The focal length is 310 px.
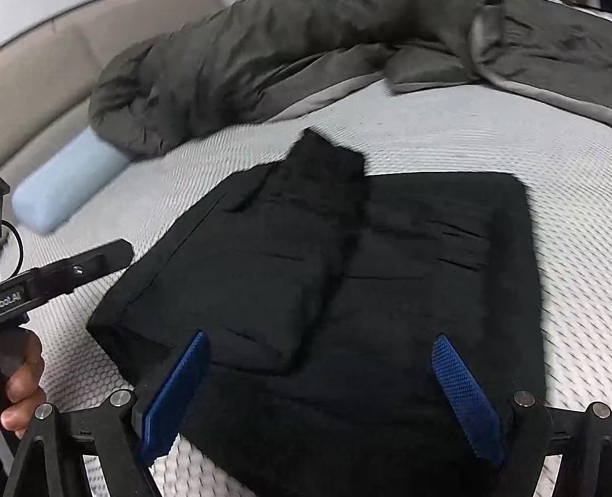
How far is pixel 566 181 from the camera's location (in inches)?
7.87

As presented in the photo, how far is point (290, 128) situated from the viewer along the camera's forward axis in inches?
19.05

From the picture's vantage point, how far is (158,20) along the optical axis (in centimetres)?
99.0

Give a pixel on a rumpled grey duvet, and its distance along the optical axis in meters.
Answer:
[332,34], 0.504 meters

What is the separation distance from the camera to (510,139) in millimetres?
275

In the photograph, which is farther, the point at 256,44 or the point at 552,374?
the point at 256,44

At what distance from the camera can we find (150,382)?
0.071m

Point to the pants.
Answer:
[382, 309]

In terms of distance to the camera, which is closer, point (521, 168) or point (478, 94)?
point (521, 168)

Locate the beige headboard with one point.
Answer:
[32, 74]

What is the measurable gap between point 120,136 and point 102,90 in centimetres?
17.4

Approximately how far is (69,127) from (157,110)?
499 mm

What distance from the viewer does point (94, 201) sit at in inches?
22.53

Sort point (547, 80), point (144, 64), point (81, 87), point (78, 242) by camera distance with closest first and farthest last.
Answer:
point (547, 80), point (78, 242), point (144, 64), point (81, 87)

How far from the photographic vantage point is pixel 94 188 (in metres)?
0.608

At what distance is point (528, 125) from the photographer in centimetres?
28.5

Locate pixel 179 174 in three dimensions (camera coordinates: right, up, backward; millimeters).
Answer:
(-219, 128, -489)

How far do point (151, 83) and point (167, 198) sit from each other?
401 mm

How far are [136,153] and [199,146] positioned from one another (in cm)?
21.1

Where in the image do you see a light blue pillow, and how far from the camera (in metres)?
(67, 179), 0.558 metres

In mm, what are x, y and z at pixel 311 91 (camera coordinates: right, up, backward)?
(8, 291, -517)
